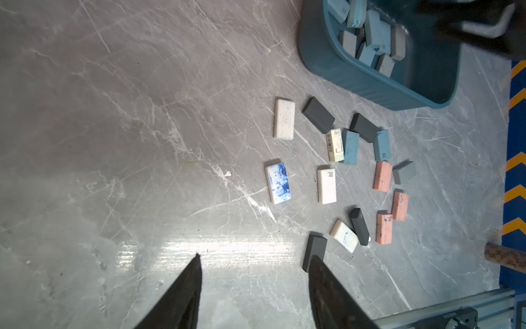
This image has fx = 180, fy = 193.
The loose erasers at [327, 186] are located 7.3 in from the end effector's fingertips.
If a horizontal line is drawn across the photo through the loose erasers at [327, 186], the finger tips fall below it.
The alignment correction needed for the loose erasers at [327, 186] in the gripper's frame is 3.8 in right and 2.1 in down.
